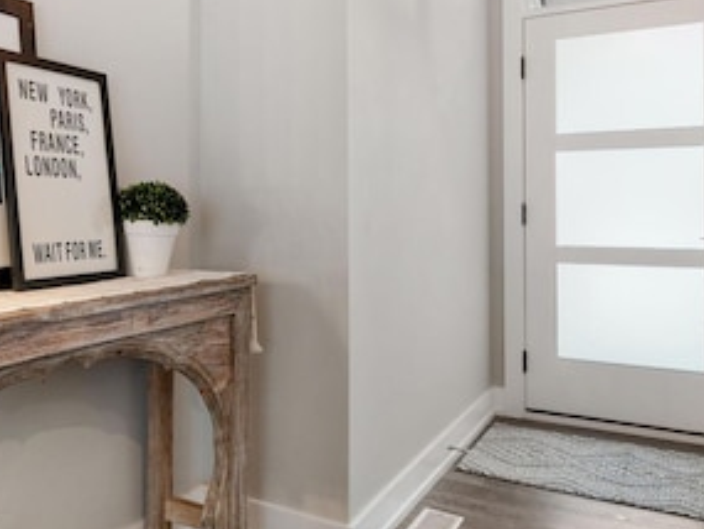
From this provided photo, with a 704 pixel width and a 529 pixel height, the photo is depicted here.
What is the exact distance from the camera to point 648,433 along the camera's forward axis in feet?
12.6

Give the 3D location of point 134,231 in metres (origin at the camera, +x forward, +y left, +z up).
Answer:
(1.84, 0.58, 0.09)

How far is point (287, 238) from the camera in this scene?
7.39 feet

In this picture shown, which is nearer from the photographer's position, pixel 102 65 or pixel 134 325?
pixel 134 325

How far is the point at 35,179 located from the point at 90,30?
1.65 ft

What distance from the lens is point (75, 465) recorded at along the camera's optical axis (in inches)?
73.6

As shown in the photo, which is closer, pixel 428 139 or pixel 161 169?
pixel 161 169

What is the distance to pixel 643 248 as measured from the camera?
3.80 metres

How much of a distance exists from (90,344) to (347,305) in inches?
36.3

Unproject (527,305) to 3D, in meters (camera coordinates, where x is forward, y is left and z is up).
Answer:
(3.98, -0.84, -0.19)

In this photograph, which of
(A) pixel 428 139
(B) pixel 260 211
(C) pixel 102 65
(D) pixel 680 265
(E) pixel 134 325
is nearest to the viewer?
(E) pixel 134 325

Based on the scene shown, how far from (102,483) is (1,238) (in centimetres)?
79

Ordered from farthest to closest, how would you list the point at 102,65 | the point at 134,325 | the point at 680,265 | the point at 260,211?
the point at 680,265
the point at 260,211
the point at 102,65
the point at 134,325

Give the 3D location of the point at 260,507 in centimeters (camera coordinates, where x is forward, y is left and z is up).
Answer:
(236, 31, -77)

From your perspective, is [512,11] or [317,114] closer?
[317,114]

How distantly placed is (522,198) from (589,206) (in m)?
0.30

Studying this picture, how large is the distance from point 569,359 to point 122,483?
2.53 meters

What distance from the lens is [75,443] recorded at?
6.13 ft

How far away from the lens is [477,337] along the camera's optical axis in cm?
381

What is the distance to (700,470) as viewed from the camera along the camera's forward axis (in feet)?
11.1

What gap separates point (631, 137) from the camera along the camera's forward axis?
12.4 feet

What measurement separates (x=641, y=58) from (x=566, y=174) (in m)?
0.62

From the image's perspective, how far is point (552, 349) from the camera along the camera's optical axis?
12.9 ft
